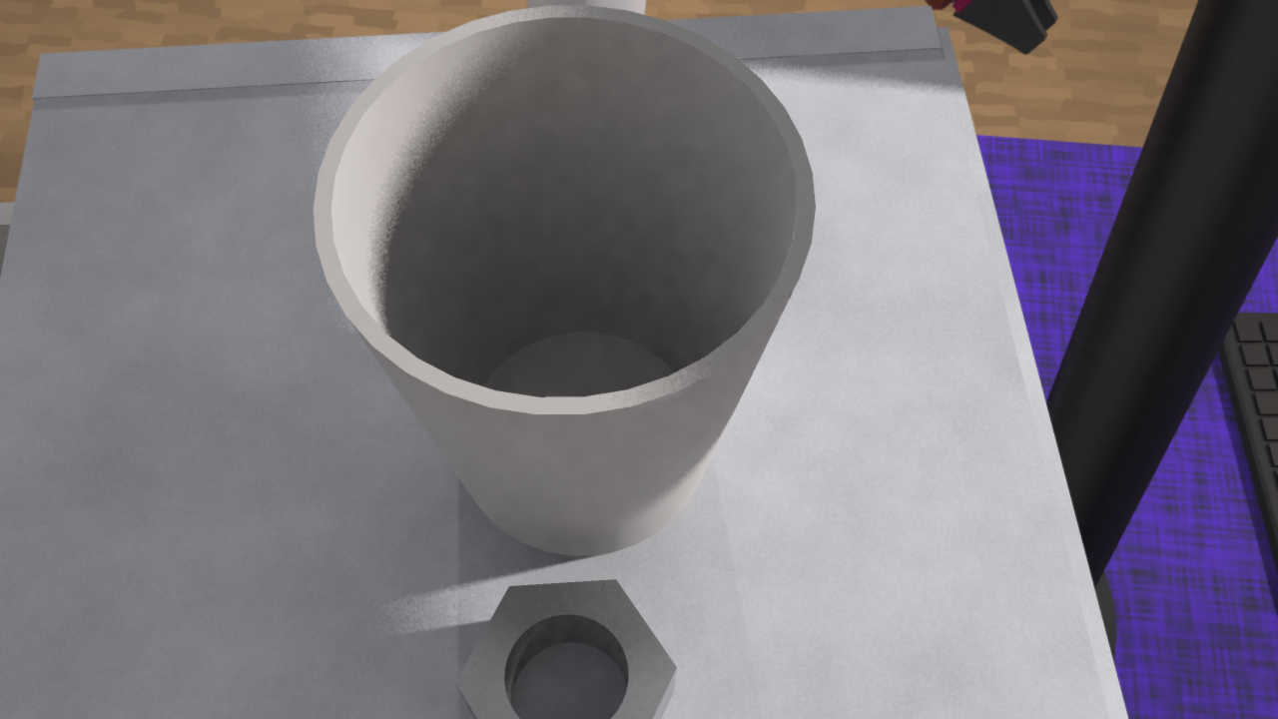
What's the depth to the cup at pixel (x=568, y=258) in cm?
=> 28.7
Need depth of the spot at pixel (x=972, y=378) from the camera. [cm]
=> 30.9
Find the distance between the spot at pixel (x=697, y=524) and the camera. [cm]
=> 29.0
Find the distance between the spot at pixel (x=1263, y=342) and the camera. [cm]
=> 88.4
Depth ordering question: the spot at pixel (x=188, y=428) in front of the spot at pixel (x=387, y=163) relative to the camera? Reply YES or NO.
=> NO
